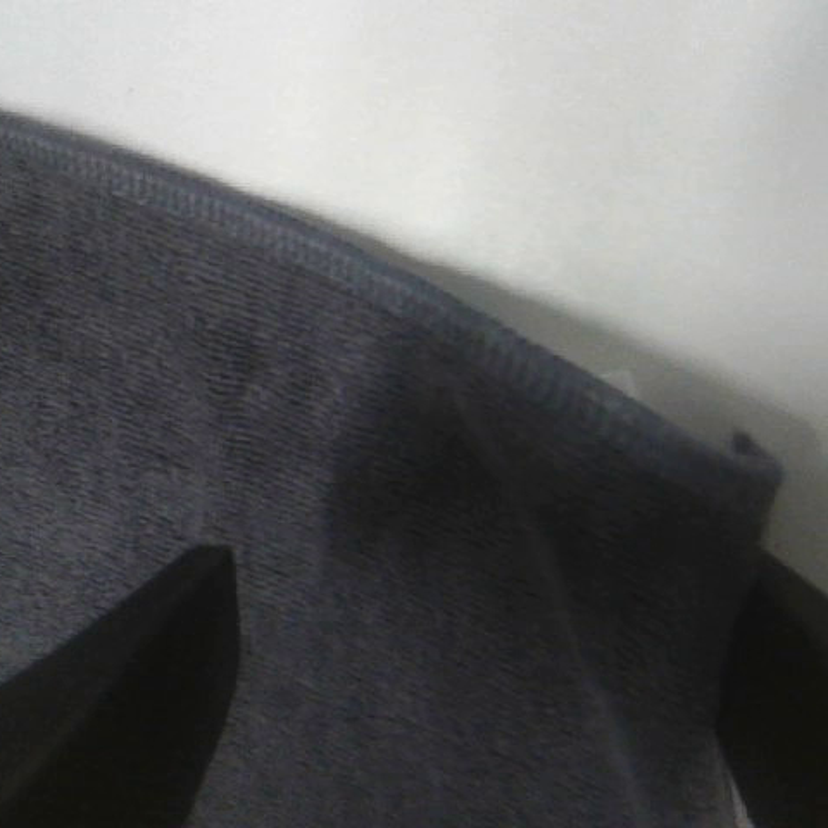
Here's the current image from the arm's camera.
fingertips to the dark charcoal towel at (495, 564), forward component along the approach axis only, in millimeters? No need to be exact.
8 mm
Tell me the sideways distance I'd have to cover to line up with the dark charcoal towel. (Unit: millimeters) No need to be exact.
4 mm right
